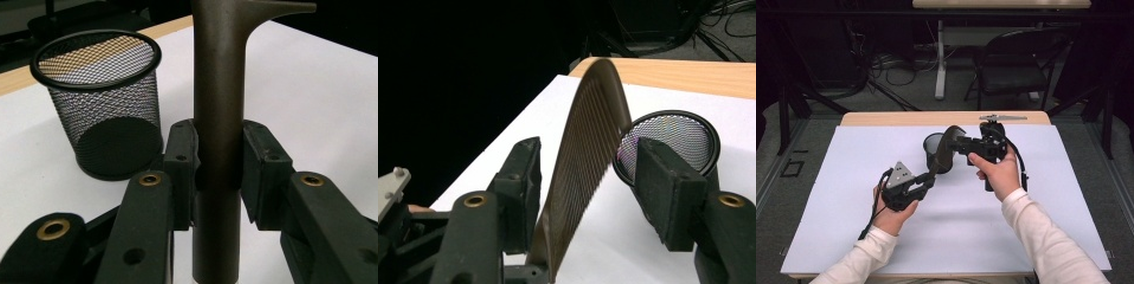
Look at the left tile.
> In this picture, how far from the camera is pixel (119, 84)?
about 6.5 inches
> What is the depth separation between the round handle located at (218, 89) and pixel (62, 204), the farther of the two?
about 5.0 inches
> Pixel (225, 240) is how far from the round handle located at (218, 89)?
about 2.1 inches
